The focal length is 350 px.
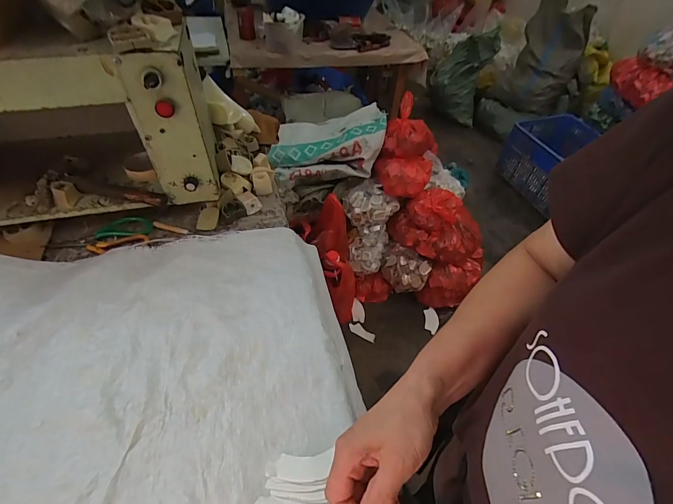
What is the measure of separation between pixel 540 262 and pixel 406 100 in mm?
1218

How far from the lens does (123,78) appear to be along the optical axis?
0.53 meters

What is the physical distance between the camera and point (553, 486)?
0.19 metres

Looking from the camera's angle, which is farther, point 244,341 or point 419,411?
point 244,341

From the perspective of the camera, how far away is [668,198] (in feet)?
0.60

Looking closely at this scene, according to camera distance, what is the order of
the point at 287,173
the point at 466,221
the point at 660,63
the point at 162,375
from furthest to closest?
the point at 660,63 > the point at 466,221 > the point at 287,173 > the point at 162,375

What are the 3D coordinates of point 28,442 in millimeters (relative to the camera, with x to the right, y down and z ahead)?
(-398, 246, 454)

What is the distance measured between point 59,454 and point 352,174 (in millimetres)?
1121

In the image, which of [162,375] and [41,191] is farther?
[41,191]

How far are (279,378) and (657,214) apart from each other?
465 millimetres

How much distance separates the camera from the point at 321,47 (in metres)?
1.49

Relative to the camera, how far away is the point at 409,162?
1332mm

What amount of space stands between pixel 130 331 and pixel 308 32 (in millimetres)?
1381

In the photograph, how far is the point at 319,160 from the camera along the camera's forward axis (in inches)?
50.70

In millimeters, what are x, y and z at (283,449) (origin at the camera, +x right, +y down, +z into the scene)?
(-69, 257, 458)

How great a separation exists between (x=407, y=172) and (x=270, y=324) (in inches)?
37.16

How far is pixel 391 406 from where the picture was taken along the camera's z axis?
0.28 metres

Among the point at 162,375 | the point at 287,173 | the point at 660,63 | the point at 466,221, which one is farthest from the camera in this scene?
the point at 660,63

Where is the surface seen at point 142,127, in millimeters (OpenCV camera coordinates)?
(-323, -208, 587)

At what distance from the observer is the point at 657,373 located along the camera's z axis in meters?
0.17

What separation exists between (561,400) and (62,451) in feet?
1.85

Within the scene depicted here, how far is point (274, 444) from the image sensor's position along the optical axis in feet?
1.51

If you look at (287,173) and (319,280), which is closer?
(319,280)
